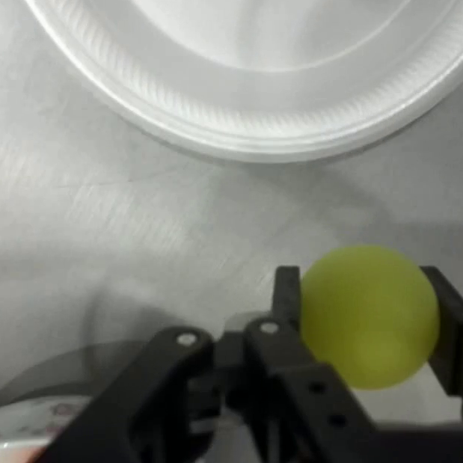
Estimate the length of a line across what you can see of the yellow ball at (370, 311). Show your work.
True size ≈ 4.2 cm
Edges: (370, 245), (370, 390)
Apparent size = 390 - 245 = 145 px
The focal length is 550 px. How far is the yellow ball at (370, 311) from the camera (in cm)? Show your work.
Depth = focal length · true size / apparent size = 550 · 4.2 / 145 = 15.9 cm
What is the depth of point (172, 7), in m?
0.237
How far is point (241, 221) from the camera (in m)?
0.284
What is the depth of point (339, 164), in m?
0.279
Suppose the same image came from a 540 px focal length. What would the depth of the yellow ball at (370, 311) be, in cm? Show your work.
Depth = focal length · true size / apparent size = 540 · 4.2 / 145 = 15.6 cm
